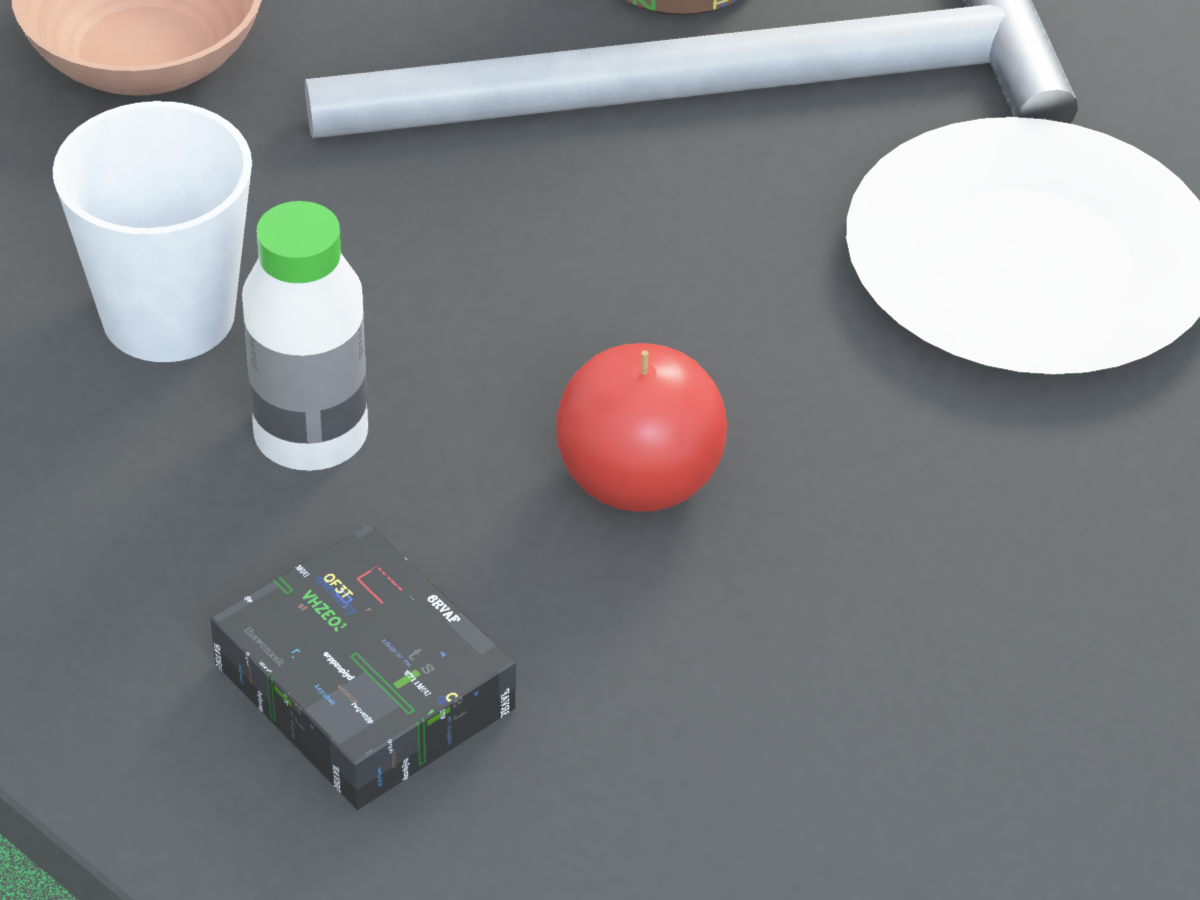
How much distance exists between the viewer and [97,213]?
123.2 cm

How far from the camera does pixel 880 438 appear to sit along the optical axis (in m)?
1.22

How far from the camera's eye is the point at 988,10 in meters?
1.36

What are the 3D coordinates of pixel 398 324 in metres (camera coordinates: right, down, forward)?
(-0.081, -0.050, 1.254)

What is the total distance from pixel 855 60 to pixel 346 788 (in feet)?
1.42

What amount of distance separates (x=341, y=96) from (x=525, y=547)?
24.3 cm

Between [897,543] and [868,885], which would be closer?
[868,885]

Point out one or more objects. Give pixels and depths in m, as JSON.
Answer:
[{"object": "cup", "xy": [158, 186], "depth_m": 1.242}, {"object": "bowl", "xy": [136, 39], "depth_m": 1.364}]

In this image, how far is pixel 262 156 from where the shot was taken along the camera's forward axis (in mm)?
1320

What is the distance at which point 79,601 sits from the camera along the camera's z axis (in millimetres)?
1152

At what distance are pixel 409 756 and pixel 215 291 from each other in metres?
0.23

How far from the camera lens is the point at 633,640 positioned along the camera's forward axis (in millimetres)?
1146

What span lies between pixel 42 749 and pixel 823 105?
1.508 ft

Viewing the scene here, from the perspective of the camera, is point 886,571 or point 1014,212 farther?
point 1014,212

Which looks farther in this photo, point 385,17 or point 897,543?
point 385,17

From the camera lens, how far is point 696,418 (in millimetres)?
1154

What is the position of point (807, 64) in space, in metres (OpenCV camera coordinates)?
(0.089, -0.165, 1.343)

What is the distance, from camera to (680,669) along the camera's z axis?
113.7 centimetres
